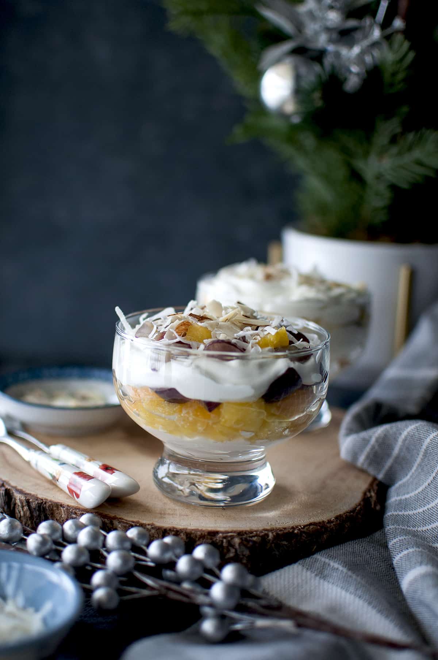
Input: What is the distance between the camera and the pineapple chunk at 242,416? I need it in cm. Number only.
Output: 42.0
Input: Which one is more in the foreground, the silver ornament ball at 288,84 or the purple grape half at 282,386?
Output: purple grape half
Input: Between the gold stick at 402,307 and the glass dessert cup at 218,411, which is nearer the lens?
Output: glass dessert cup
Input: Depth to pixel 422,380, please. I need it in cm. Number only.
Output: 63.7
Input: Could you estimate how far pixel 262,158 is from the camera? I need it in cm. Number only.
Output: 89.6
